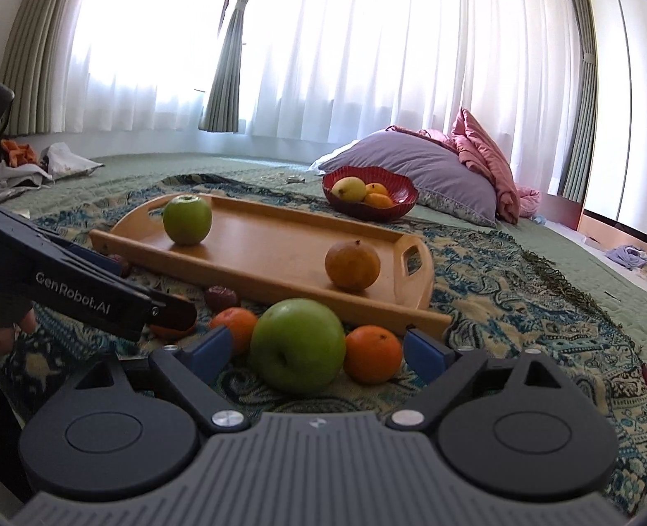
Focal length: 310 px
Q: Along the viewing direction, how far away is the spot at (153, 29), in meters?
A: Looks like 1.062m.
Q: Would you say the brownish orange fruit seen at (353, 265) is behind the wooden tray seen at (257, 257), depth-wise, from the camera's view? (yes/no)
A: no
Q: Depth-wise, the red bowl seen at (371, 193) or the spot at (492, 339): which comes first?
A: The spot at (492, 339) is in front.
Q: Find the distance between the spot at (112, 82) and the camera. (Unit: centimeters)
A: Estimated at 96.1cm.
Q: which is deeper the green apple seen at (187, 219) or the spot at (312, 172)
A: It's the spot at (312, 172).
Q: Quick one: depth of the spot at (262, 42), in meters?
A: About 1.566m from the camera.
